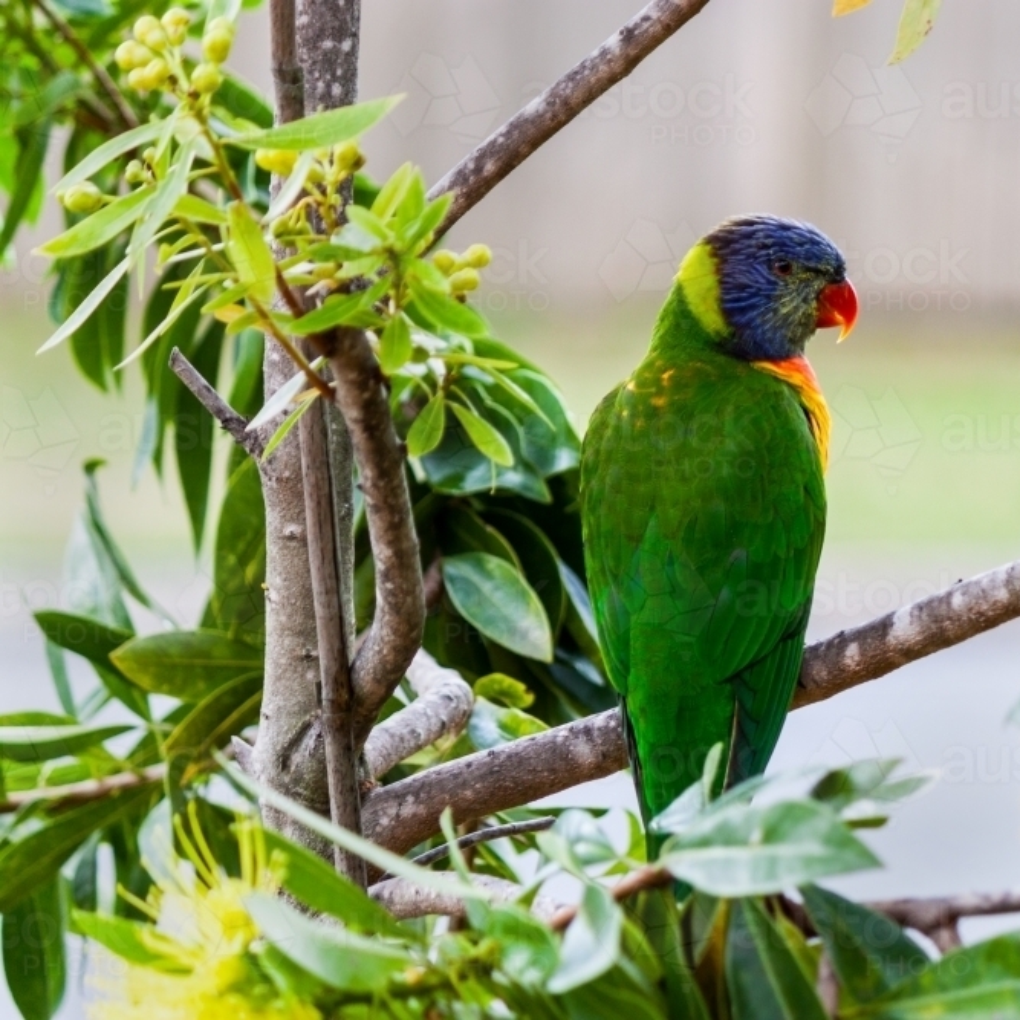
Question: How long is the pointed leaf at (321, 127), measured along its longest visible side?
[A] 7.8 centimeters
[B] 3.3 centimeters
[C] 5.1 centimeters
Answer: C

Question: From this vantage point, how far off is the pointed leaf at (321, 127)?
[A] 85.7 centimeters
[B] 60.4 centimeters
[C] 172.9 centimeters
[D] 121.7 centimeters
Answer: B

